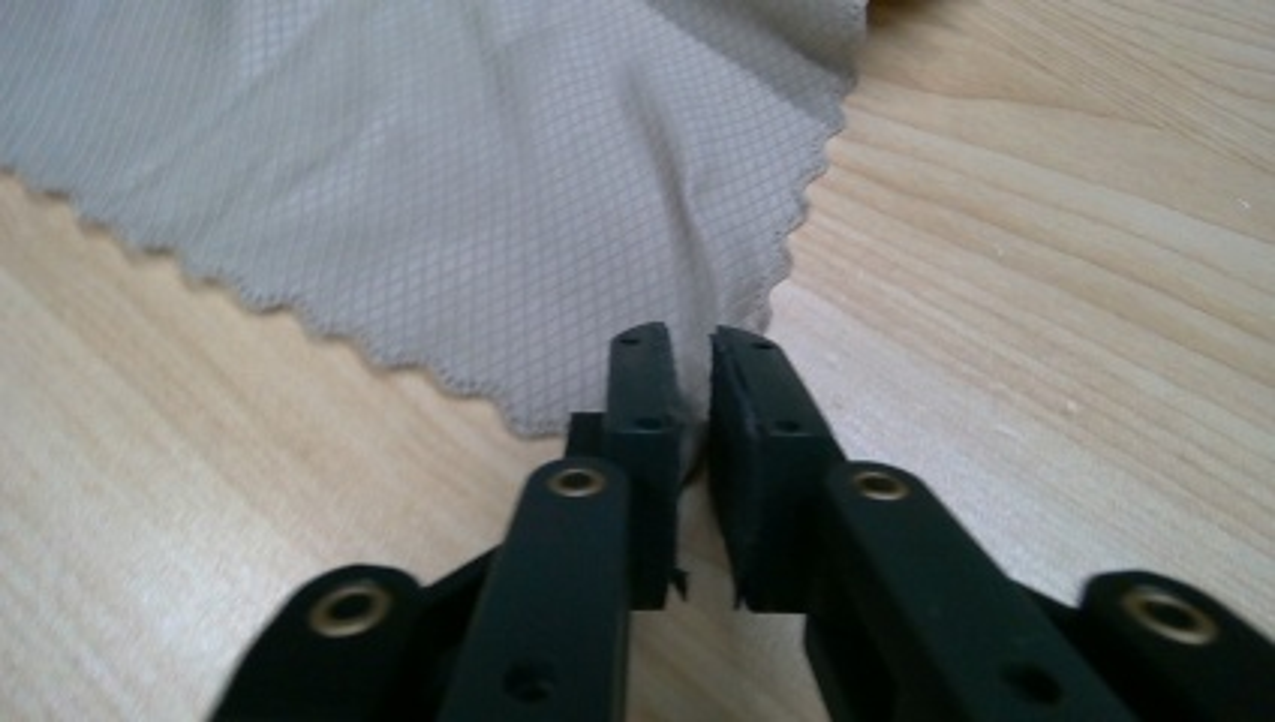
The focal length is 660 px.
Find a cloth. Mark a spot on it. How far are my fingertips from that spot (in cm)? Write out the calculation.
Where the fingertips would meet: pixel (688, 398), depth ≈ 11.2 cm
Cloth: pixel (485, 175), depth ≈ 13.5 cm
Forward = object depth - fingertip depth = 13.5 - 11.2 = 2.3 cm
Right of the fingertips ≈ -4.0 cm
Down from the fingertips ≈ -4.5 cm
Straight-line distance = sqrt(forward^2 + right^2 + down^2) = sqrt(2.3^2 + (-4.0)^2 + (-4.5)^2) = 6.4 cm
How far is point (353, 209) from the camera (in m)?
0.131
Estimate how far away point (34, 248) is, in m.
0.127
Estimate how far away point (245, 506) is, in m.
0.106
